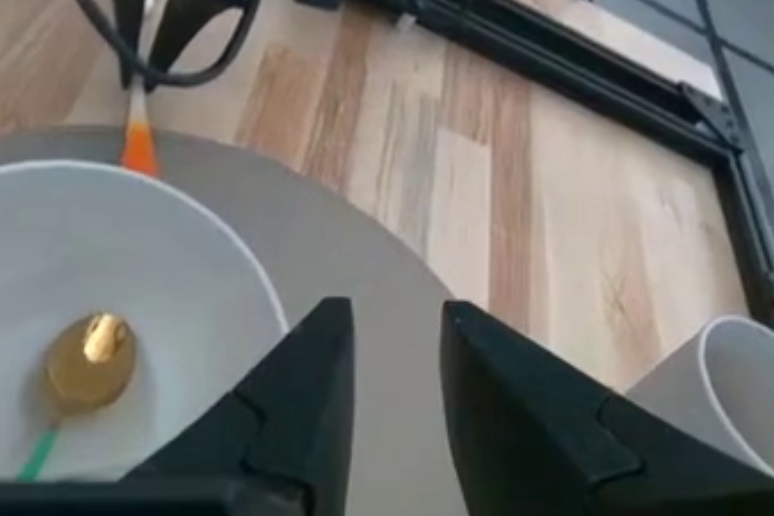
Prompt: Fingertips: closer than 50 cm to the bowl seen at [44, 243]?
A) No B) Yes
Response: B) Yes

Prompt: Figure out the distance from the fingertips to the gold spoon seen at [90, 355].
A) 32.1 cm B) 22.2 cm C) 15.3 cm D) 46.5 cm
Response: B) 22.2 cm

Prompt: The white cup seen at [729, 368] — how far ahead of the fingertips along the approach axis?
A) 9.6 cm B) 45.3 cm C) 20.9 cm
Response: C) 20.9 cm

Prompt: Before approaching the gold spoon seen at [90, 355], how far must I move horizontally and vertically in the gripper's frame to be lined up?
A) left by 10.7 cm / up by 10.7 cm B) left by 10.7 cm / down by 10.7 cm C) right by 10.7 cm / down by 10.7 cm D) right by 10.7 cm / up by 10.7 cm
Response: B) left by 10.7 cm / down by 10.7 cm

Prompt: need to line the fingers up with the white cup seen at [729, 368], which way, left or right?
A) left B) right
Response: B) right

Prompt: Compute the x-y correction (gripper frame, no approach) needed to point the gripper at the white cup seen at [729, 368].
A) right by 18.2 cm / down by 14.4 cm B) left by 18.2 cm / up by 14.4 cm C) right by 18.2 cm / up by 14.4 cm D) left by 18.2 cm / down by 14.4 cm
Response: A) right by 18.2 cm / down by 14.4 cm

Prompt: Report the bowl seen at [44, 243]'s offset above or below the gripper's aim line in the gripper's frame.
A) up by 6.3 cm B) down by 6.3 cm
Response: B) down by 6.3 cm

